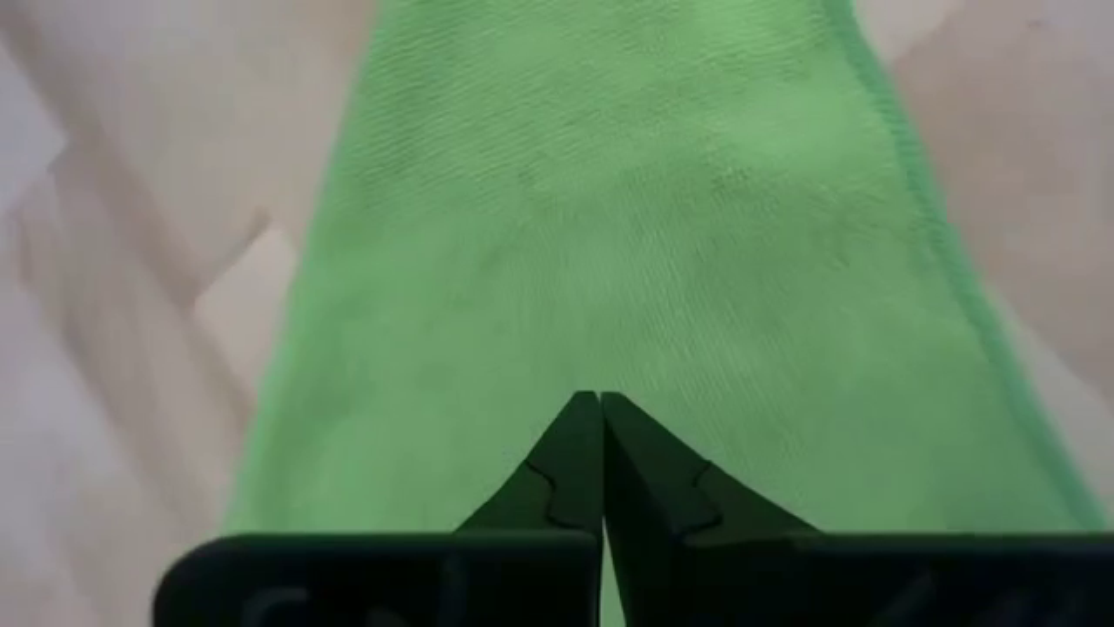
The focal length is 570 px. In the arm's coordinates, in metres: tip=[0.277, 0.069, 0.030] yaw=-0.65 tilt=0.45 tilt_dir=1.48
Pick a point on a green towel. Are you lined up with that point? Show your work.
Green towel: pixel (629, 215)
Where the gripper would land: (635, 391)
Gap right in the picture ≈ -0.002 m
Gap up in the picture ≈ 0.046 m
Picture right, in the arm's axes = (cos(yaw), sin(yaw)) = (cos(-0.65), sin(-0.65)) = (0.796, -0.605)
Picture up, in the arm's axes = (-sin(yaw), cos(yaw)) = (0.605, 0.796)
Move = gap right × picture right + gap up × picture up = -0.002 × (0.796, -0.605) + 0.046 × (0.605, 0.796) = (0.026, 0.038) m
Target = tip + move = (0.277, 0.069) + (0.026, 0.038) = (0.303, 0.107) m
Distance to move = √(0.026² + 0.038²) = 0.046 m
Lined up (within 0.02 m)? 0.046 ≥ 0.02, so no
